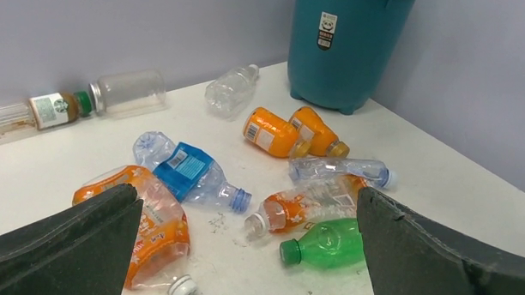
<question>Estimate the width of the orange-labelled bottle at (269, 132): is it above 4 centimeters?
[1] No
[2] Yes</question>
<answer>2</answer>
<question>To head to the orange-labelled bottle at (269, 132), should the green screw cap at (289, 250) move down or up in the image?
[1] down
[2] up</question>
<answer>2</answer>
